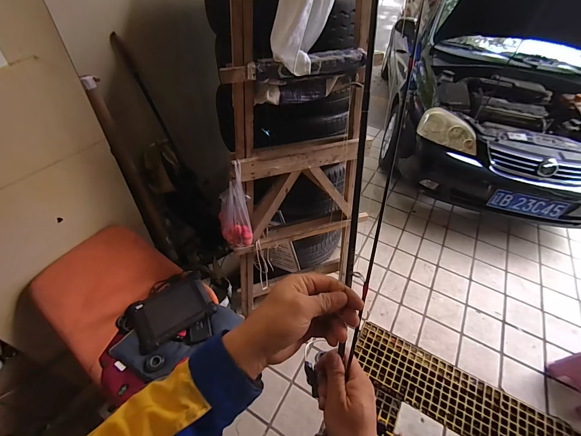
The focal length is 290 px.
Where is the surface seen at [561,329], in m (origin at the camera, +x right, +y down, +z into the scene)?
(1.581, 0.648, 1.708)

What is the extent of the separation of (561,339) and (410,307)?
2.715 ft

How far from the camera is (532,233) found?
7.487ft

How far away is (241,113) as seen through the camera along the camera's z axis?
3.255 feet

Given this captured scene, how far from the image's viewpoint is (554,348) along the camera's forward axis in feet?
5.327

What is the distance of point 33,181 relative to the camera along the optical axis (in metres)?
0.908

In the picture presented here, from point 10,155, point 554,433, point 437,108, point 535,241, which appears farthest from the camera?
point 535,241

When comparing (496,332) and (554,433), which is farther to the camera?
(496,332)

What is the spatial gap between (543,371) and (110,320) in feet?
6.927

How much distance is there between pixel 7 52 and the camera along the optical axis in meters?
0.721

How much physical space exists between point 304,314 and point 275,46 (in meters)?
0.880

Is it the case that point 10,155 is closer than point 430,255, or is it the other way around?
point 10,155

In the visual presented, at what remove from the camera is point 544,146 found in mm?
1856

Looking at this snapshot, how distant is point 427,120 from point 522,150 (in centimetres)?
60.6

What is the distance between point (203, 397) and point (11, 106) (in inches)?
37.14

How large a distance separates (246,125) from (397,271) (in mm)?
1478

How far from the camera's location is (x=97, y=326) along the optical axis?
1.090m

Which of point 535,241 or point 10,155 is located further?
point 535,241

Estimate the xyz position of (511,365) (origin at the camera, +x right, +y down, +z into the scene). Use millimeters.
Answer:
(1168, 780, 1550)

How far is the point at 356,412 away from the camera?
362mm

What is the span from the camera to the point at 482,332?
5.588 feet

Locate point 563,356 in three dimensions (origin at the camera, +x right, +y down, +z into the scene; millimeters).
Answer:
(1412, 716, 1516)

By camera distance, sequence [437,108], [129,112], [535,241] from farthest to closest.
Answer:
[535,241] > [437,108] > [129,112]
